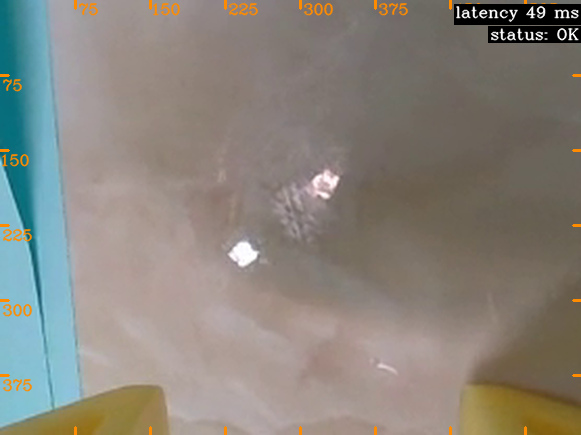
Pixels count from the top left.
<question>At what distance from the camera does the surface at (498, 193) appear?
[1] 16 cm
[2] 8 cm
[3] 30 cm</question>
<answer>[2] 8 cm</answer>
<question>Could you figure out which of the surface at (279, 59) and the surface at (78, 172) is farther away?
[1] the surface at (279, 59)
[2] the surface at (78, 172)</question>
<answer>[2] the surface at (78, 172)</answer>
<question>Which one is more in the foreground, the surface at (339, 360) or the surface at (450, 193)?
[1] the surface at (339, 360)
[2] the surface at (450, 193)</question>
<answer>[2] the surface at (450, 193)</answer>
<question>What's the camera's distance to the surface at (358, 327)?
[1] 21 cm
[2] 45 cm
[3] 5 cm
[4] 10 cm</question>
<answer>[4] 10 cm</answer>
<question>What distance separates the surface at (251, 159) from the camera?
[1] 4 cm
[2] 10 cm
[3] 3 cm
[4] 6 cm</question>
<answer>[2] 10 cm</answer>
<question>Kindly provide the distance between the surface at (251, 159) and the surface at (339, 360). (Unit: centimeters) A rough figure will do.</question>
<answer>3 cm.</answer>
